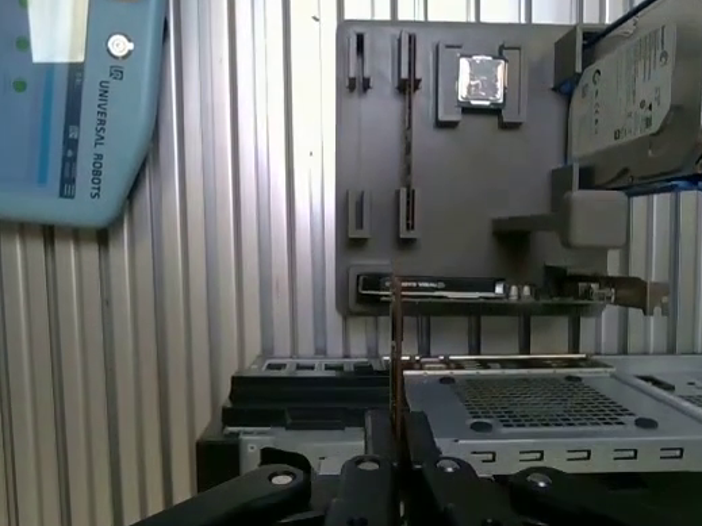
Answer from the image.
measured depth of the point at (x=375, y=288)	35.7 centimeters.
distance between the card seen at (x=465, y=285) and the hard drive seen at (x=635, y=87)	15.2 centimeters.
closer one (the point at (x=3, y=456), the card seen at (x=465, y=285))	The card seen at (x=465, y=285).
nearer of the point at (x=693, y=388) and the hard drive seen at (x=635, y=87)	The hard drive seen at (x=635, y=87).
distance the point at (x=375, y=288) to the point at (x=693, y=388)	23.5 centimeters.
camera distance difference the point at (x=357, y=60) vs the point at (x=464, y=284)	5.3 centimeters.
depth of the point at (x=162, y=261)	40.1 centimeters.
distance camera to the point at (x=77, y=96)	36.7 centimeters.
